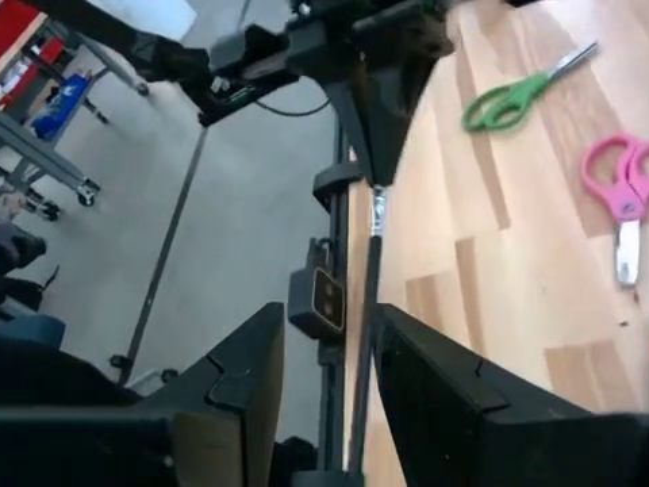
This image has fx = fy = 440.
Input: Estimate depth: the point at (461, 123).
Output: The depth is 44.0 cm.
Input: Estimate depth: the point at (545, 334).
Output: The depth is 29.5 cm.
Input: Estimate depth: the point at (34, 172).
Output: The depth is 297.7 cm.
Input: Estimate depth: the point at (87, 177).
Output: The depth is 321.6 cm.
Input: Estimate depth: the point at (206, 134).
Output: The depth is 274.5 cm.
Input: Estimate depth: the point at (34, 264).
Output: The depth is 306.8 cm.
